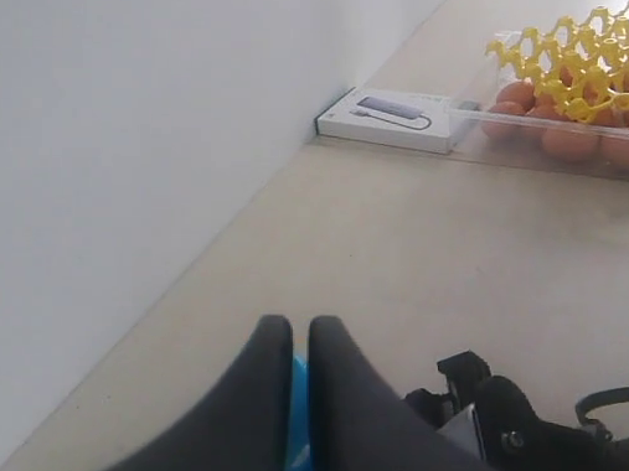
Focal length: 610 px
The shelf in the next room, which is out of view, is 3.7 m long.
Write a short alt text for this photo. A gripper's dark fingers point across a pale tabletop beside a plain wall, with a few items at the far end.
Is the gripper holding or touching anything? Nothing that can be clearly seen
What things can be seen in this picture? There is a flat white box with a picture of a grey device and cable on it, a clear container of brown egg-like objects with a yellow lattice on top, a blue object, some black equipment, and two dark gripper fingers.
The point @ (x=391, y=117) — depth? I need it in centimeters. Maybe 80.8 centimetres.
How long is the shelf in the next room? The shelf in the next room is 3.7 m long.
